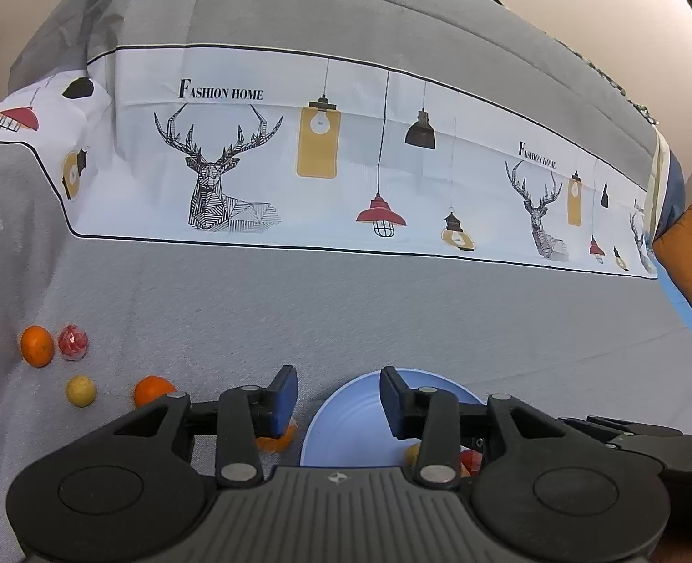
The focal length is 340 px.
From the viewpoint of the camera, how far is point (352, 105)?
0.472m

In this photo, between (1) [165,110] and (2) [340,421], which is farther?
(1) [165,110]

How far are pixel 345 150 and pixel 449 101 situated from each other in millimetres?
214

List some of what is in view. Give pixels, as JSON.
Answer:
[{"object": "wrapped orange fruit", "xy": [277, 438]}]

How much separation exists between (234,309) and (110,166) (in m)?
0.314

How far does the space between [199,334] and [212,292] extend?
56 millimetres

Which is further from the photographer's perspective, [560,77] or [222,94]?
[560,77]

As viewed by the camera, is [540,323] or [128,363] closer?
[128,363]

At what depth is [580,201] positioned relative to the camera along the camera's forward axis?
0.666 m

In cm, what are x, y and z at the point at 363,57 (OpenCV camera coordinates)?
(2.9, -35.0, 44.7)

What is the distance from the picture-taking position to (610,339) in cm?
47.2

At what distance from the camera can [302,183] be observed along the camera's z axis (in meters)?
0.474

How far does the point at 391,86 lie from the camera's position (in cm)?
47.6

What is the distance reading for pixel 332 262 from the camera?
0.424 m

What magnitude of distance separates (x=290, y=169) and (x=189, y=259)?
0.656ft

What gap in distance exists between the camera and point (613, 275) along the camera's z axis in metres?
0.667

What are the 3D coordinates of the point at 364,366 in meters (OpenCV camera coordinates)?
(0.018, 0.084, 0.326)

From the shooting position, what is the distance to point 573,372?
1.278ft
